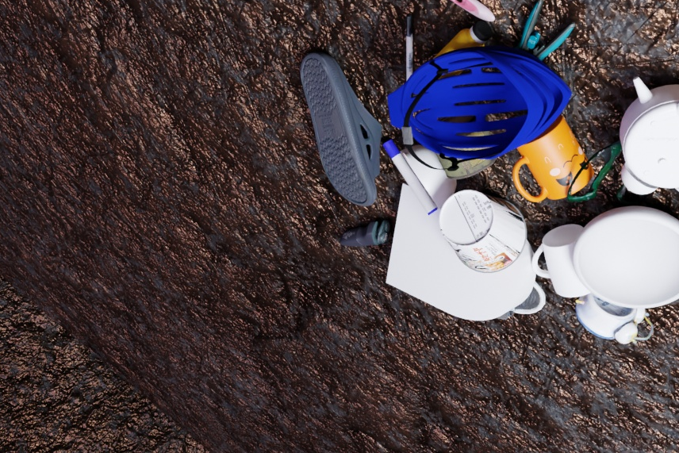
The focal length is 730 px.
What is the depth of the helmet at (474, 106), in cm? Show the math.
Edges: (386, 98), (570, 98)
Actual size across the line of sight ≈ 23.7 cm
Apparent size = 570 − 386 = 184 px
Distance = focal length × actual size ÷ apparent size = 730 × 23.7 ÷ 184 = 94.0 cm
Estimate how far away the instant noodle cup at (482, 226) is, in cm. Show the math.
Edges: (440, 231), (526, 231)
Actual size across the line of sight ≈ 13.1 cm
Apparent size = 526 − 440 = 86 px
Distance = focal length × actual size ÷ apparent size = 730 × 13.1 ÷ 86 = 111.2 cm
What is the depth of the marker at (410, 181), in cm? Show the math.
Edges: (385, 140), (433, 211)
Actual size across the line of sight ≈ 14.5 cm
Apparent size = √((433 − 385)² + (211 − 140)²) = 86 px
Distance = focal length × actual size ÷ apparent size = 730 × 14.5 ÷ 86 = 123.1 cm
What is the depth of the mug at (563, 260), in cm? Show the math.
Edges: (568, 224), (568, 297)
Actual size across the line of sight ≈ 11.6 cm
Apparent size = 297 − 224 = 73 px
Distance = focal length × actual size ÷ apparent size = 730 × 11.6 ÷ 73 = 116.0 cm
